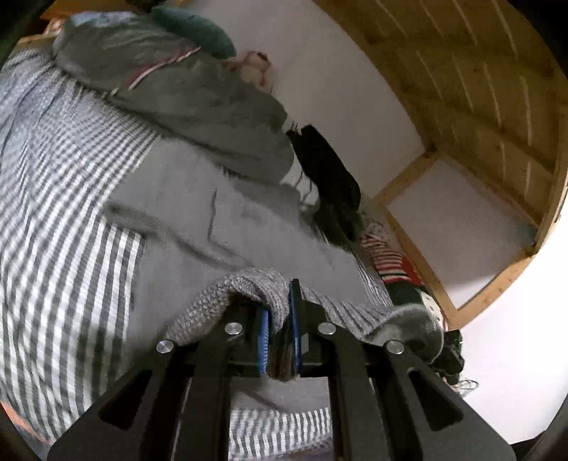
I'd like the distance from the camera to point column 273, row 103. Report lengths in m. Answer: 0.850m or so.
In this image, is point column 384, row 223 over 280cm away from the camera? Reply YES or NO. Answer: NO.
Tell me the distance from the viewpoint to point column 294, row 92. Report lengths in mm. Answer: Roughly 1012mm.
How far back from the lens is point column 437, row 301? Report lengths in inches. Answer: That's 37.4in.
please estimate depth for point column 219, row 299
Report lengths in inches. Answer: Roughly 4.1in from the viewpoint.
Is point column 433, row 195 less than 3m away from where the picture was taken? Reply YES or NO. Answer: YES.
